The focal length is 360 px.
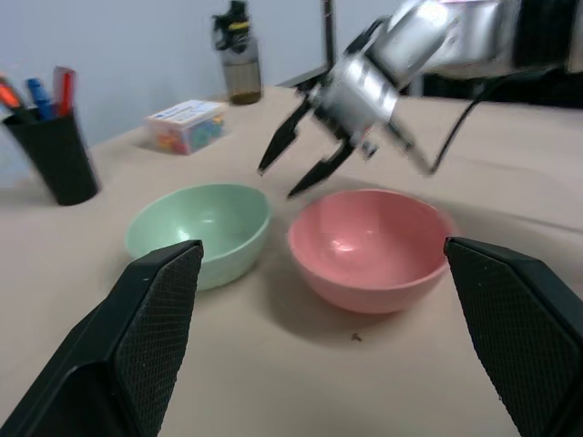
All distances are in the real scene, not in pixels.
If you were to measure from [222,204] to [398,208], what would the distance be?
0.183 metres

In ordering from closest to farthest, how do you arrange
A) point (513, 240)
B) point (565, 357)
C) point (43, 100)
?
point (565, 357)
point (513, 240)
point (43, 100)

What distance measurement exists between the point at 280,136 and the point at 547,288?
0.927ft

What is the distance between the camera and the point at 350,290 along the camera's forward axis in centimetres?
24.3

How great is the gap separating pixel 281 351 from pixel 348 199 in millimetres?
149

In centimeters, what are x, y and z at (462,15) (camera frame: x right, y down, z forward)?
(12.8, -15.7, 27.1)

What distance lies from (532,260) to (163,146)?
2.078ft

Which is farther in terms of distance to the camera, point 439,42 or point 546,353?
point 439,42

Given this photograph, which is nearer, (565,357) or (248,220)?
(565,357)

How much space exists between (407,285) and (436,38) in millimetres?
187

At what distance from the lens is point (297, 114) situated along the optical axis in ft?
1.034

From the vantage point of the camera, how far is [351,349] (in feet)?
0.855

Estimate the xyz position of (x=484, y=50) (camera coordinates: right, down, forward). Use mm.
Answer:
(146, -131, 273)

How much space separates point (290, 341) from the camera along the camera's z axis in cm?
27.1

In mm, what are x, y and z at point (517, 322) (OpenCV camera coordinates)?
(45, 20, 71)

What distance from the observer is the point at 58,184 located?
1.556 ft

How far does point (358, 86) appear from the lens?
0.256 meters

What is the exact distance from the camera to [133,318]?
0.062 meters

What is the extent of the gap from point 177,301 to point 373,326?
220 millimetres

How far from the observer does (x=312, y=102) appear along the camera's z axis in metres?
0.288

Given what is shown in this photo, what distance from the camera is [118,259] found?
373 millimetres

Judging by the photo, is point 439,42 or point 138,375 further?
point 439,42

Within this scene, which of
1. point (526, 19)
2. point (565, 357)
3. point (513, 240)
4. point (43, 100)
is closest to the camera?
point (565, 357)
